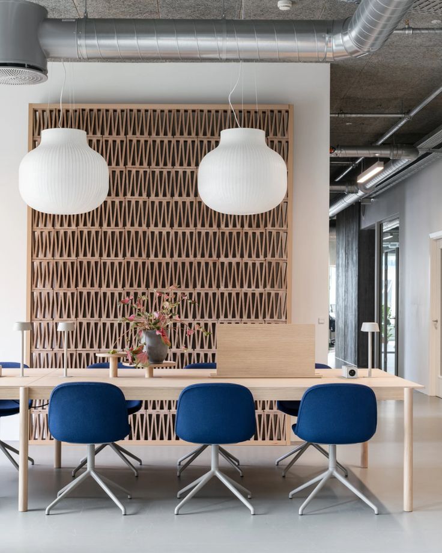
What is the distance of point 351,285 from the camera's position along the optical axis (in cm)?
1424

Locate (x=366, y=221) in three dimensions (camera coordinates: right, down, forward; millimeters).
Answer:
(3165, -1194, 13688)

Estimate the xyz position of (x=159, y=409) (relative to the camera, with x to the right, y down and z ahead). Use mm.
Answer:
(-625, 1350, 6395)

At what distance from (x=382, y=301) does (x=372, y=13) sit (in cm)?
891

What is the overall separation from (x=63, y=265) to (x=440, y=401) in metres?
5.78

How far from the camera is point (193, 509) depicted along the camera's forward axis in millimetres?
4344

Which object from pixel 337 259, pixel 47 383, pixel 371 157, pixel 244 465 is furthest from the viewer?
pixel 337 259

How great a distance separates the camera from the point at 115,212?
6.49m

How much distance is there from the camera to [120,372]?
5188 millimetres

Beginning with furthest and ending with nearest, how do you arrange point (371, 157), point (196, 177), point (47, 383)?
point (371, 157)
point (196, 177)
point (47, 383)

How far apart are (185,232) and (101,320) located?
1.25m

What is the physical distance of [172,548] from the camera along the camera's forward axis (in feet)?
12.0

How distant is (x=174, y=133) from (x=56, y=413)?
3349 millimetres

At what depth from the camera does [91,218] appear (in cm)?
646

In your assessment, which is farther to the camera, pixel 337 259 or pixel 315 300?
pixel 337 259

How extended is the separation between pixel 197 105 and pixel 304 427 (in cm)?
362

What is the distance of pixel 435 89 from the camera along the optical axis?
7461mm

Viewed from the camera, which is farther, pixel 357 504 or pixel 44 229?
pixel 44 229

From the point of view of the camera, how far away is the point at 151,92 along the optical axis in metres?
6.60

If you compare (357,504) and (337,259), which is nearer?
(357,504)

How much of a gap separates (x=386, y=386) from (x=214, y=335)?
8.12 feet

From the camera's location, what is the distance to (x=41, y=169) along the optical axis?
441 cm

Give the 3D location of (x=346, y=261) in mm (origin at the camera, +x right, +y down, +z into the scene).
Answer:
(2952, -347, 14852)
